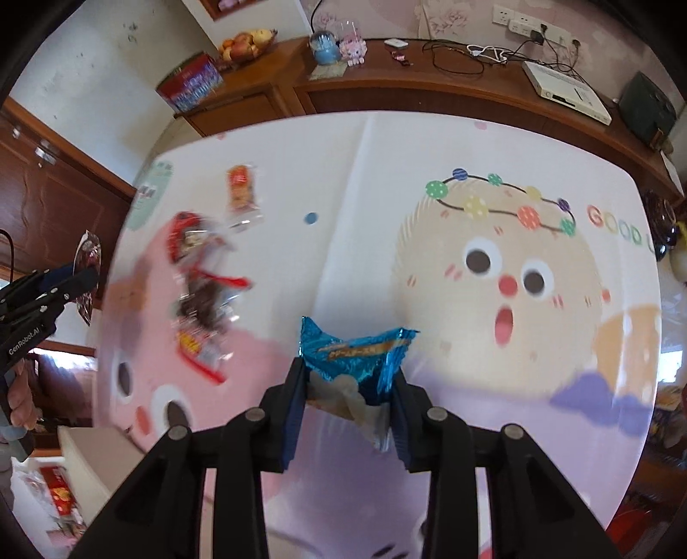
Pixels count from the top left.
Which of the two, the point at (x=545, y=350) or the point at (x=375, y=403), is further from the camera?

The point at (x=545, y=350).

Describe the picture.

A gripper holds a blue and white wrapped item above a table with a cartoon-face cover and several small packaged snacks, while another hand-held gripper is at the left and a wooden cabinet with fruit, cables and a white device stands behind.

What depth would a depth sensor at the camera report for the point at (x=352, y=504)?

Approx. 143 mm.

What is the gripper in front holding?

It is holding a small item in a shiny blue and white wrapper.

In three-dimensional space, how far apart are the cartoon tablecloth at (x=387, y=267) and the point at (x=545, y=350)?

Approx. 126 mm.

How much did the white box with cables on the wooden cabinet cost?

I can't tell its price from the photo.

